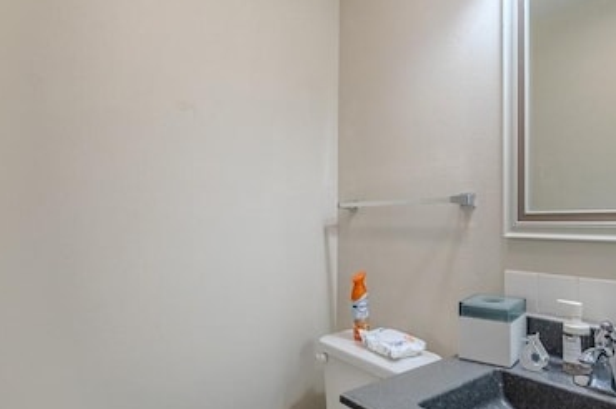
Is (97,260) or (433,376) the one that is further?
(97,260)

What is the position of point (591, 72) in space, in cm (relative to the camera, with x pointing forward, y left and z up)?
(97, -75, 35)

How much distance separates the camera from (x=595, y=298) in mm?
889

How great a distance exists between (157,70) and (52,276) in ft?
2.31

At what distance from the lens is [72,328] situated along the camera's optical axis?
4.53ft

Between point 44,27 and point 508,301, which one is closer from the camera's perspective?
point 508,301

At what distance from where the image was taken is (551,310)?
0.98 m

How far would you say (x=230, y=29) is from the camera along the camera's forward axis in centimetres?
163

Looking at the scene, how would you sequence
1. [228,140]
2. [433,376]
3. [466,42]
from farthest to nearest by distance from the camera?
1. [228,140]
2. [466,42]
3. [433,376]

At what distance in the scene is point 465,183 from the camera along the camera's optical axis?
4.09 feet

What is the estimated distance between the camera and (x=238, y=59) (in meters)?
1.64

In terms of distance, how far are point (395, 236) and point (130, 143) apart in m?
0.93

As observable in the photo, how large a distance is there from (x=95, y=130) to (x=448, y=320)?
1.24m

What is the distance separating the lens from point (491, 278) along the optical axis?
1.15m

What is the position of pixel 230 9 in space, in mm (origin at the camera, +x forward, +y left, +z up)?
(1636, 256, 715)

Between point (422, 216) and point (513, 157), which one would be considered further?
point (422, 216)

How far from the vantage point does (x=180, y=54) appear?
1.55 m

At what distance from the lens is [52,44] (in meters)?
1.38

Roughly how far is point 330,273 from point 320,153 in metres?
0.52

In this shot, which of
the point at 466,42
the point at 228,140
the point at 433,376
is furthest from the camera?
the point at 228,140

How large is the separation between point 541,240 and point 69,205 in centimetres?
136

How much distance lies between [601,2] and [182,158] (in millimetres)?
1352

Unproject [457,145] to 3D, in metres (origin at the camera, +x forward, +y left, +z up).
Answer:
(1.28, -0.49, 0.19)
